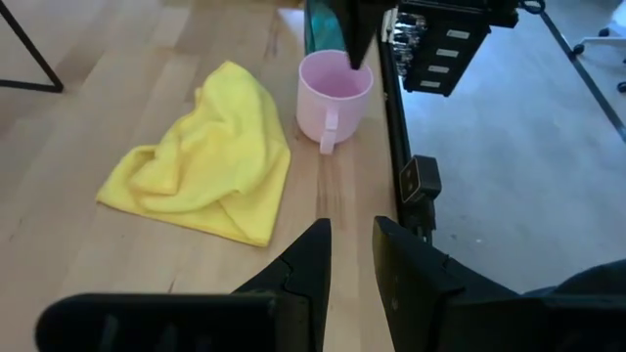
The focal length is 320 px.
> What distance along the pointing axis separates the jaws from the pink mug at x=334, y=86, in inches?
13.2 inches
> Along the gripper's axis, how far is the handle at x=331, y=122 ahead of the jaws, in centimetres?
25.7 centimetres
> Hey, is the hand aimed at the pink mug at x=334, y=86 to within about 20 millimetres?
no
